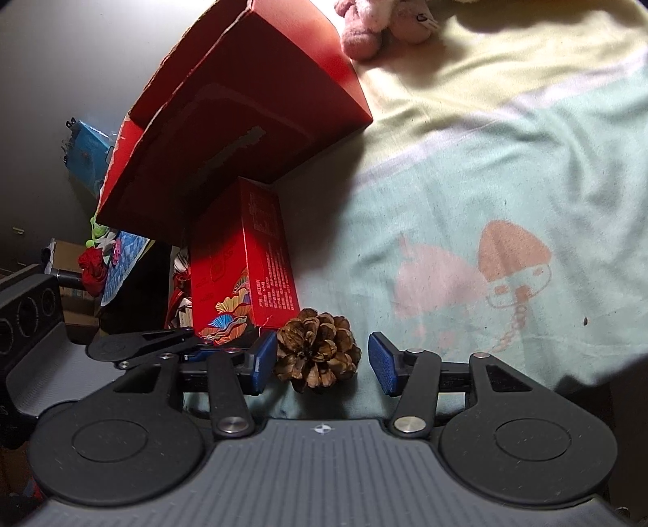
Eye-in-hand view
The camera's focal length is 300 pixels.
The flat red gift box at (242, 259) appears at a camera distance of nineteen centimetres.
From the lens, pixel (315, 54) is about sixteen centimetres away.
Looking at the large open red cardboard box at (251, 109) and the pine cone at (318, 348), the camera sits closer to the pine cone.
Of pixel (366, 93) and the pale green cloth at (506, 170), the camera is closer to the pale green cloth at (506, 170).
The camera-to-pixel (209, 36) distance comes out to twenty-four centimetres.
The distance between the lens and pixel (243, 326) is eighteen centimetres.
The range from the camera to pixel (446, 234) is fifteen centimetres.
